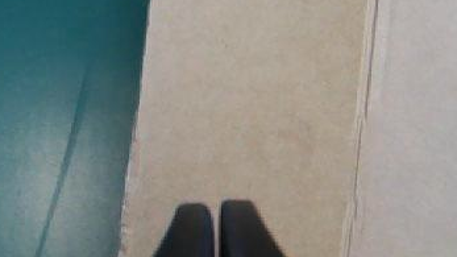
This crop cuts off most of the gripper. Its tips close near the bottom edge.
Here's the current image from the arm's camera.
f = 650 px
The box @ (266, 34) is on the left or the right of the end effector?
right
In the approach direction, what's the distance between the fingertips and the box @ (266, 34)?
15.1cm
